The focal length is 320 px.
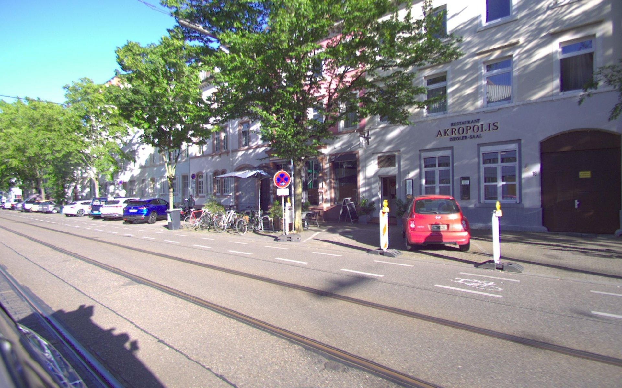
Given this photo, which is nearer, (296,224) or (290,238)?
(290,238)

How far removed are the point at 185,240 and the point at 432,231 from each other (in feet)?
24.6

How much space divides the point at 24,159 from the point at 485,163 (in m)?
53.9

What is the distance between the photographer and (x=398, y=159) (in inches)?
606

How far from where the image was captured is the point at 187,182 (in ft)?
93.8

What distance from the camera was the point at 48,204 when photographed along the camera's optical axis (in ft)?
125

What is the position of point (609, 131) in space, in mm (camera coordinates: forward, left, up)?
(10640, -9994, 1980)

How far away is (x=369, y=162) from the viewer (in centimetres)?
1638

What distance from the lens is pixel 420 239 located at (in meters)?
9.25

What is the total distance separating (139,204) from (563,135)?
853 inches

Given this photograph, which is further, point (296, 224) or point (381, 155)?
point (381, 155)

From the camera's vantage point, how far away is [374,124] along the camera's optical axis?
53.1ft

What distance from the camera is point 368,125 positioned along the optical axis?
16365 mm

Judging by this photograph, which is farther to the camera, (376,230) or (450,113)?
(450,113)

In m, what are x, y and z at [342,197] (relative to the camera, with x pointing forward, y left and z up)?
(18.74, -2.09, -0.26)

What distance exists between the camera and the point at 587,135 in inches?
432

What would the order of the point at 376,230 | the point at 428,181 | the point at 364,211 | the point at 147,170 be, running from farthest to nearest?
1. the point at 147,170
2. the point at 364,211
3. the point at 428,181
4. the point at 376,230

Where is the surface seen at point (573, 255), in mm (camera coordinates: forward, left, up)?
(7144, -5900, -1351)

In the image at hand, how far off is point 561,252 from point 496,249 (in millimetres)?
1303

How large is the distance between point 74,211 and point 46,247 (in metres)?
25.4

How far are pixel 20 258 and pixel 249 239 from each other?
5.87 m

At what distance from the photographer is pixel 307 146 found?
1306cm

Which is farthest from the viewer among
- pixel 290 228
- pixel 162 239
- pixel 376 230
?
pixel 290 228
